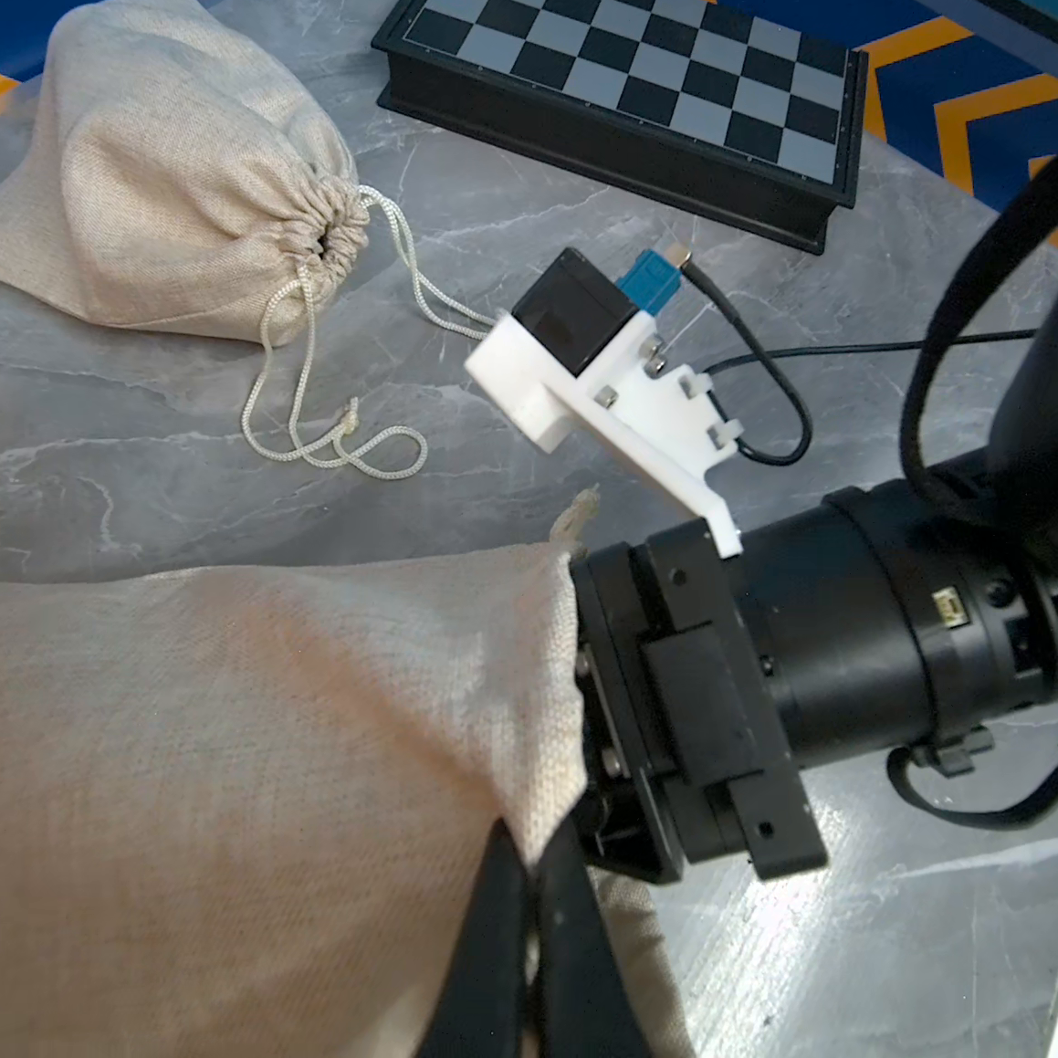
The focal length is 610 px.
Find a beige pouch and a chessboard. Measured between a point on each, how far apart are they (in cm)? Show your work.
Beige pouch: at (180, 211), depth ~ 28.2 cm
Chessboard: at (666, 93), depth ~ 40.2 cm
Difference in the image plane ~ 27.9 cm
Depth difference = 40.2 - 28.2 = 12.0 cm
Total distance = sqrt(difference in the image plane**2 + depth difference**2) = sqrt(27.9**2 + 12.0**2) = 30.4 cm
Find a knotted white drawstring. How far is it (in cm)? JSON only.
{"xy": [344, 428], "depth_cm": 31.7}
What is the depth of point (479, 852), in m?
0.095
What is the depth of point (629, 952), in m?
0.220
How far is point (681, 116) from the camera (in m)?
0.394
